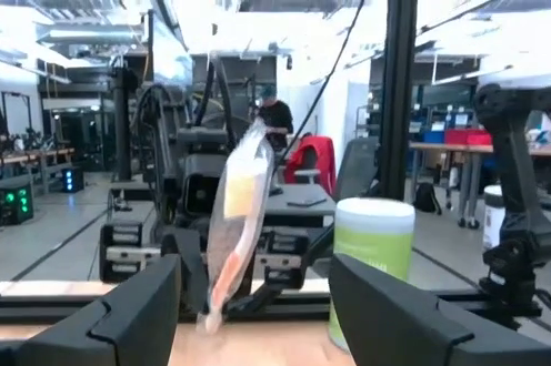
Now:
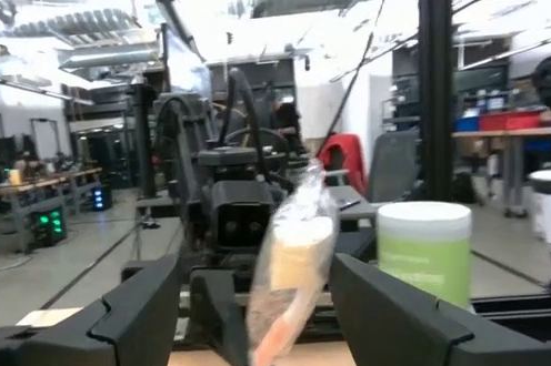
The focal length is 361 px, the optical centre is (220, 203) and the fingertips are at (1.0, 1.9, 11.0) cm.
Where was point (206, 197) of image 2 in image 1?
[180, 169]
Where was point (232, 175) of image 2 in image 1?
[206, 151]
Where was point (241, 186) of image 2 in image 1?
[212, 160]
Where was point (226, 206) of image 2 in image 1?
[197, 176]
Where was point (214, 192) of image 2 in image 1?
[188, 163]
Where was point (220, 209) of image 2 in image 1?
[191, 177]
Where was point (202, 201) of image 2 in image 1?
[177, 175]
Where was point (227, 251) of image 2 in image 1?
[195, 216]
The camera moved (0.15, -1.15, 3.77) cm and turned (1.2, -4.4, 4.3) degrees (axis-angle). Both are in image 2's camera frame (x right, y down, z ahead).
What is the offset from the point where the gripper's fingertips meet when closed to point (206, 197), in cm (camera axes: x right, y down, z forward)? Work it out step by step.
Same point in image 1: (180, 169)
Lens distortion: small, but the point shifts too little to triangulate reliably
Estimated depth ≈ 31.5 cm
Right of the camera = (x - centre x) * depth / focal length = (206 - 220) * 31.5 / 361 = -1.2 cm
Down from the camera = (y - centre y) * depth / focal length = (197 - 203) * 31.5 / 361 = -0.5 cm
Offset = (right, down, depth) - fingertips = (-1.2, -0.5, 31.5) - (1.0, 1.9, 11.0) = (-2.2, -2.4, 20.5) cm
Between the fingers? no
